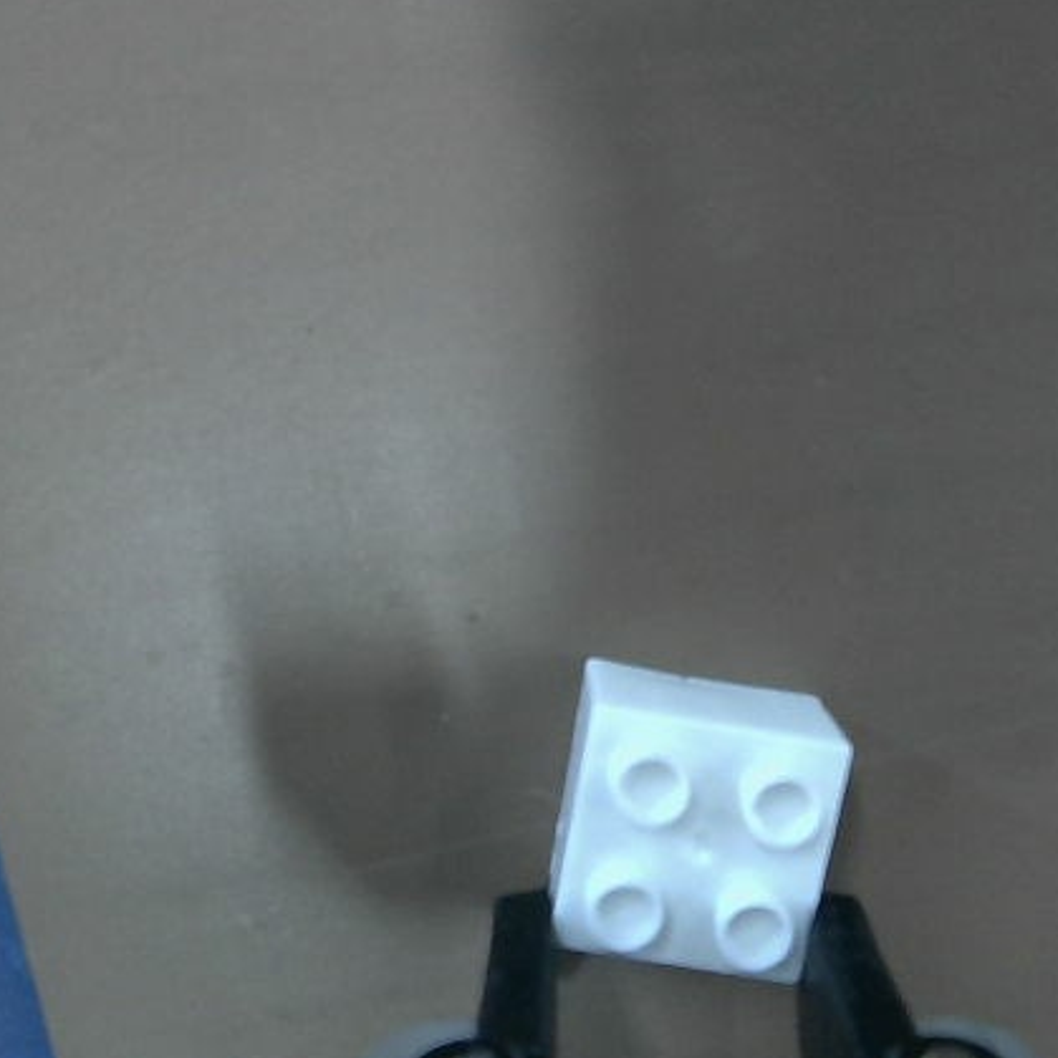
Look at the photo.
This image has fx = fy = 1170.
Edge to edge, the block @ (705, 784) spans 0.034 m.
